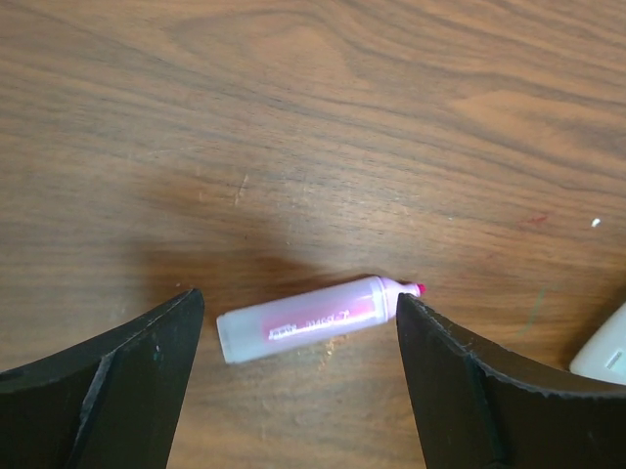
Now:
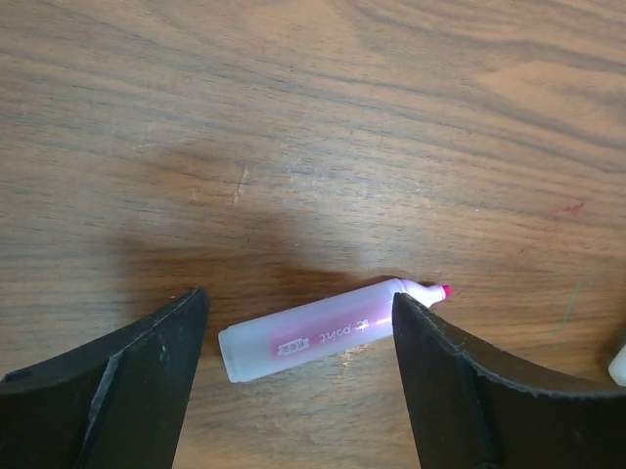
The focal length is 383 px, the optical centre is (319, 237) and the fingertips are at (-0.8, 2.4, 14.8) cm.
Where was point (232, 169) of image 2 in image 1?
[234, 174]
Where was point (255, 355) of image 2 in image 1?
[249, 338]
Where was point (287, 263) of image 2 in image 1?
[279, 259]
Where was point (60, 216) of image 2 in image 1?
[83, 210]
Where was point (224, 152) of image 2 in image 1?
[228, 160]
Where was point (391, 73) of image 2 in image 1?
[375, 97]
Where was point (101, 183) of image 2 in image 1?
[120, 182]
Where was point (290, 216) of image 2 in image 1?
[283, 217]
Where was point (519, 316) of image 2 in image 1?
[488, 316]
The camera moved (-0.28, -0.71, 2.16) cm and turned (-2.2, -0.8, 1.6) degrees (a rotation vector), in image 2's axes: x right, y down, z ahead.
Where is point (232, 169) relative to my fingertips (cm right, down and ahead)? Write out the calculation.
Same point in image 1: (234, 174)
Lens distortion: small
Without the rotation = (234, 174) rotated by (2.2, 0.8, -1.6) degrees = (237, 161)
Parallax in y = 161 - 169 = -8 px, too small to triangulate
Depth by eye ≈ 14.6 cm
Right of the camera = (x - centre x) * depth / focal length = (232 - 319) * 14.6 / 383 = -3.3 cm
Down from the camera = (y - centre y) * depth / focal length = (169 - 237) * 14.6 / 383 = -2.6 cm
Offset = (right, down, depth) - fingertips = (-3.3, -2.6, 14.6) - (-0.8, 2.4, 14.8) = (-2.5, -5.0, -0.2) cm
If I closed now, would that point be between the fingertips? no
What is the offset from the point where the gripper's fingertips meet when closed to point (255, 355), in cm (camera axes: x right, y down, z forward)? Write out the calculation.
Same point in image 1: (249, 338)
Lens distortion: small
Without the rotation = (249, 338) rotated by (2.2, 0.8, -1.6) degrees = (258, 324)
Parallax in y = 324 - 355 = -31 px
Pixels from centre = 324 - 237 = 87 px
Depth = (focal length * move down - pixels from centre * move ahead) / parallax = (383 * (-0.71) - 87 * 2.16) / (-31) = (-271.93 - 187.92) / (-31) = -459.85 / (-31) = 14.8 cm
Right of the camera = (x - centre x) * depth / focal length = (255 - 319) * 14.8 / 383 = -2.5 cm
Down from the camera = (y - centre y) * depth / focal length = (355 - 237) * 14.8 / 383 = 4.6 cm
Offset = (right, down, depth) - fingertips = (-2.5, 4.6, 14.8) - (-0.8, 2.4, 14.8) = (-1.7, 2.2, 0.0) cm
If I closed now, would that point be between the fingertips? maybe
